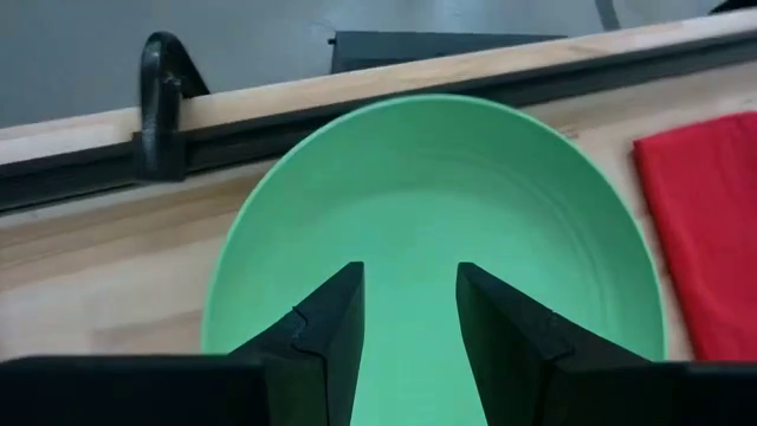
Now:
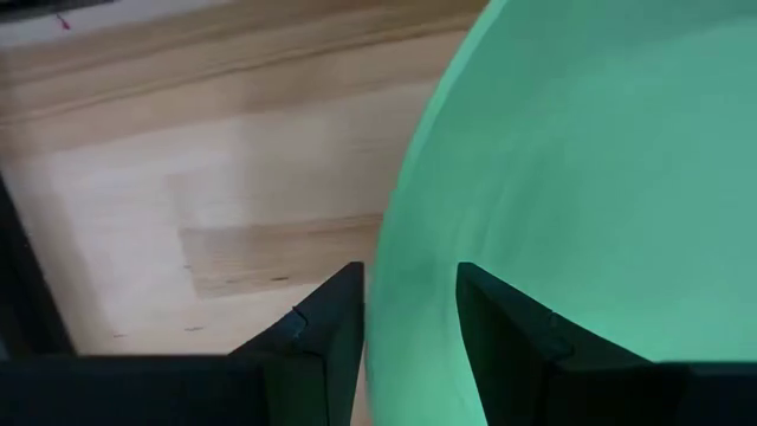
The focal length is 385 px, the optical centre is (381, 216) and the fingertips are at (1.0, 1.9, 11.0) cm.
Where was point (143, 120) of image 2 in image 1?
[70, 265]
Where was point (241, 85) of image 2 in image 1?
[133, 242]
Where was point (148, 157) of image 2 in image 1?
[71, 287]
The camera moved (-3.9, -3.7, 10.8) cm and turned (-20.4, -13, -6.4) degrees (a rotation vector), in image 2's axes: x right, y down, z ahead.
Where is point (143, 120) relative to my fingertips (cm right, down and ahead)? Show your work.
In image 1: (70, 265)
Lens distortion: small
Without the rotation = (70, 265) rotated by (20.4, 13, 6.4) degrees = (191, 101)
Shift in x = 191 − 143 = 48 px
Pixels from centre = 191 − 381 = -190 px
Depth = (focal length × move right − pixels from centre × move ahead) ÷ shift = (385 × (-3.9) − (-190) × 10.8) ÷ 48 = (-1501.5 − (-2052)) ÷ 48 = 550.5 ÷ 48 = 11.5 cm
Right of the camera = (x − centre x) × depth ÷ focal length = (143 − 381) × 11.5 ÷ 385 = -7.1 cm
Down from the camera = (y − centre y) × depth ÷ focal length = (120 − 216) × 11.5 ÷ 385 = -2.9 cm
Offset = (right, down, depth) − fingertips = (-7.1, -2.9, 11.5) − (1.0, 1.9, 11.0) = (-8.1, -4.8, 0.5) cm
Between the fingers? no
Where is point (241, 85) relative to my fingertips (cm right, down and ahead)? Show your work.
In image 1: (133, 242)
Lens distortion: small
Without the rotation = (133, 242) rotated by (20.4, 13, 6.4) degrees = (240, 84)
Shift in x = 240 − 241 = -1 px, too small to triangulate
Depth ≈ 11.3 cm
Right of the camera = (x − centre x) × depth ÷ focal length = (241 − 381) × 11.3 ÷ 385 = -4.1 cm
Down from the camera = (y − centre y) × depth ÷ focal length = (85 − 216) × 11.3 ÷ 385 = -3.8 cm
Offset = (right, down, depth) − fingertips = (-4.1, -3.8, 11.3) − (1.0, 1.9, 11.0) = (-5.1, -5.7, 0.3) cm
Between the fingers? no
